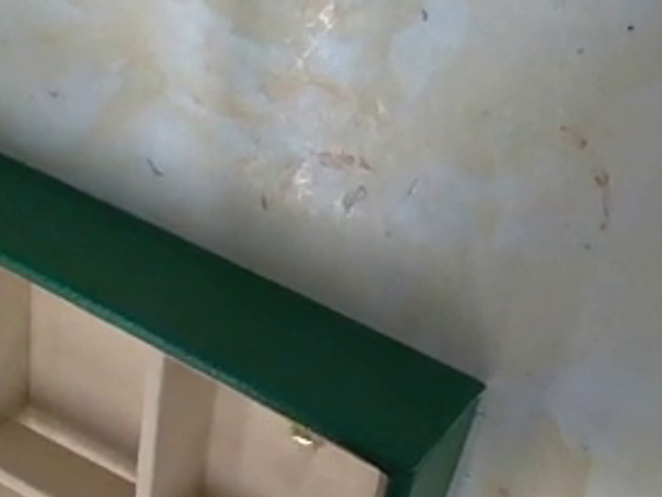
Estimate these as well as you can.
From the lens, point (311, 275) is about 163 mm away.
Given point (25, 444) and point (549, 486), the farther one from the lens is point (25, 444).
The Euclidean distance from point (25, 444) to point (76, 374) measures 17 mm.
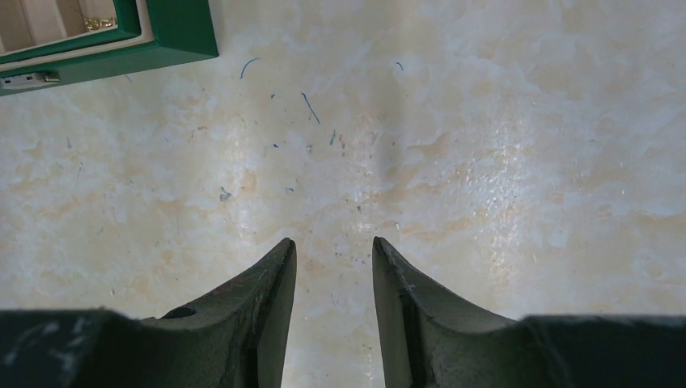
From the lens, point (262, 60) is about 244 mm away.
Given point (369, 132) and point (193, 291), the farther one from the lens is point (193, 291).
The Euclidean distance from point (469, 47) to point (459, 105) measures 35 mm.
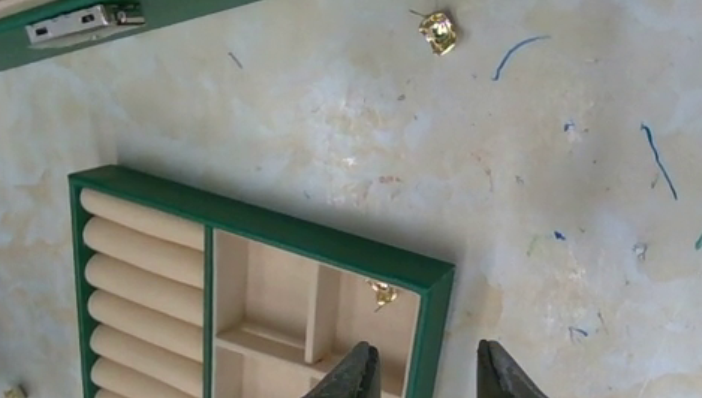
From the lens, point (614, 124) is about 189 mm away.
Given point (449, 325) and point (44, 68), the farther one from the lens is point (44, 68).
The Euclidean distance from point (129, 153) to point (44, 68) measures 52 mm.
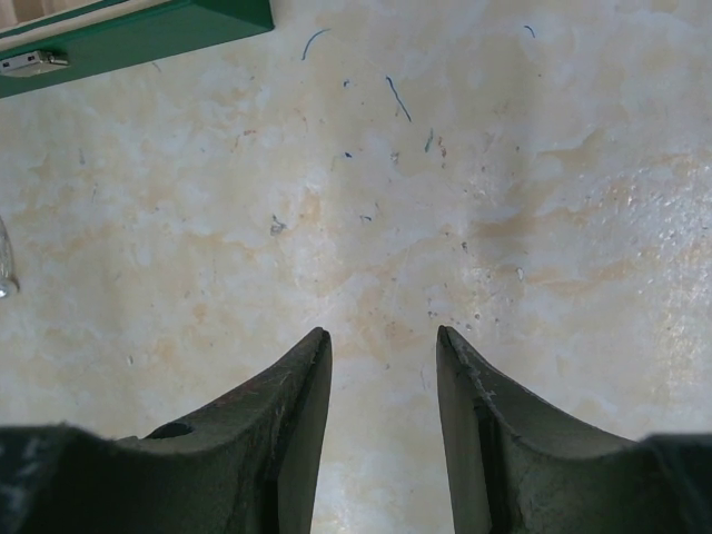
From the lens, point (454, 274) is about 244 mm away.
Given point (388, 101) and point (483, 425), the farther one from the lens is point (388, 101).
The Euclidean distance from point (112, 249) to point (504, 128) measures 273 mm.
